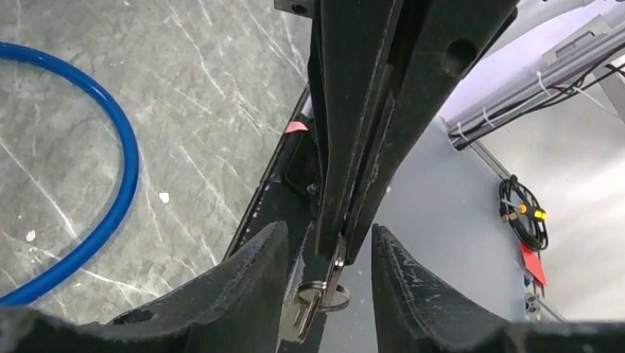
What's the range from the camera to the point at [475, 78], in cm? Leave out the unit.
79.2
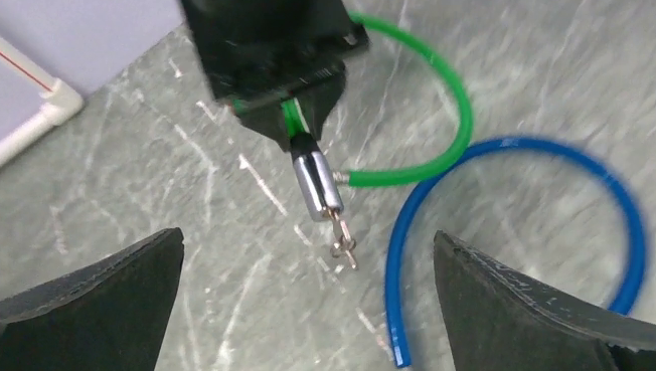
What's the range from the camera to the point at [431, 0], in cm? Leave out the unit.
48.7
